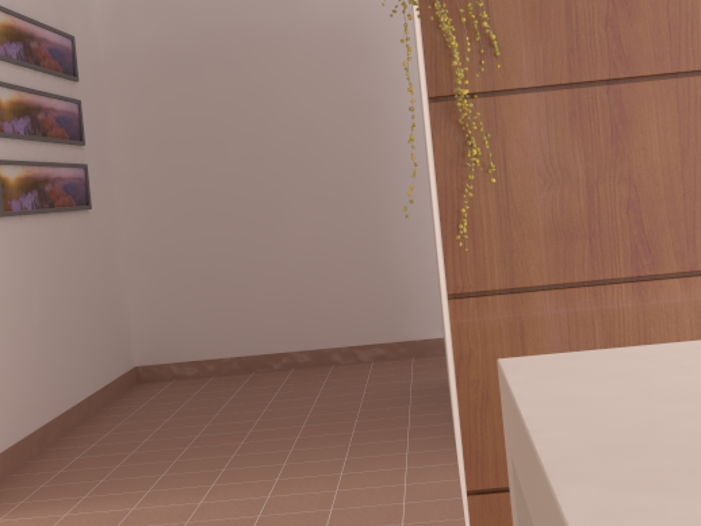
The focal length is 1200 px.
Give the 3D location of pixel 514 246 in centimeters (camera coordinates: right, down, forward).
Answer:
(33, -3, 241)

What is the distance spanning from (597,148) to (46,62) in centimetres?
423

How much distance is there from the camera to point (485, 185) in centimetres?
241

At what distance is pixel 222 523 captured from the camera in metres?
3.93

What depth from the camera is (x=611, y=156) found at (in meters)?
2.39

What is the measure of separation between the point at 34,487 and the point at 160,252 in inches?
105

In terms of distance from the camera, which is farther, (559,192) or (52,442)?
(52,442)

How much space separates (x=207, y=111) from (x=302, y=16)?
0.80 meters

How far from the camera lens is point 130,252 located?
7248 millimetres

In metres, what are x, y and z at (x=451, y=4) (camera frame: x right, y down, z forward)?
(0.20, -0.52, 2.38)

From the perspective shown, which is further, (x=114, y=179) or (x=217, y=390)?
(x=114, y=179)

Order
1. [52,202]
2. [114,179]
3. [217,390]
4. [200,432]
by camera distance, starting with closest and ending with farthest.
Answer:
[200,432], [52,202], [217,390], [114,179]

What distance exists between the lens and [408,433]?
5031 mm

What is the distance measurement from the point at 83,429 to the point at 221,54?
96.1 inches

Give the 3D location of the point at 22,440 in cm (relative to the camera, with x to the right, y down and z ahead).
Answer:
(-141, 76, 524)

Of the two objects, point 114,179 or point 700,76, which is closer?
point 700,76

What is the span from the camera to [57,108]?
6142 millimetres

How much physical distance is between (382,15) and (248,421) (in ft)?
8.83

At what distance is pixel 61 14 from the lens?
251 inches

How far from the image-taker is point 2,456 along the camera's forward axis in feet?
16.4

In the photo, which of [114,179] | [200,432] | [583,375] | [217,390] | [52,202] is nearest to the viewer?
[583,375]

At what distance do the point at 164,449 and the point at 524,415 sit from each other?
4.20 metres

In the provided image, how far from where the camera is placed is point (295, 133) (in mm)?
7139
